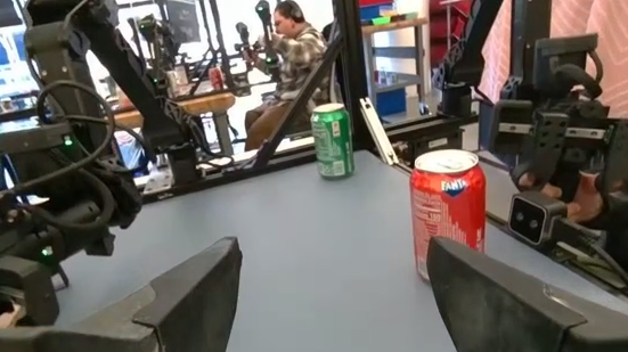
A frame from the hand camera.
Q: Am I, at my fingertips, closer than 52 centimeters to the red can at (447, 180)? True or false?
A: True
